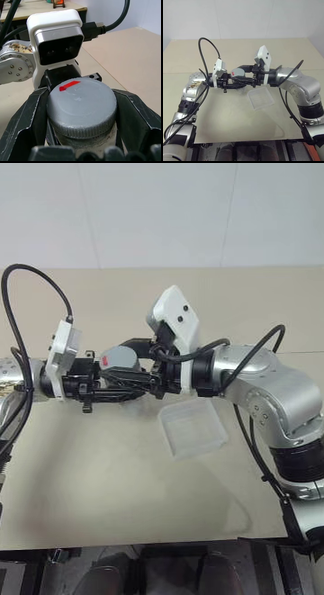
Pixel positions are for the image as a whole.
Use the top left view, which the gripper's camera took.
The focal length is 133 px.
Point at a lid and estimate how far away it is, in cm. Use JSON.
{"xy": [81, 107], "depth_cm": 8.3}
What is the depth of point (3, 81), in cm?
20.7
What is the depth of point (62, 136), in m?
0.080
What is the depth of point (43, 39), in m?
0.106
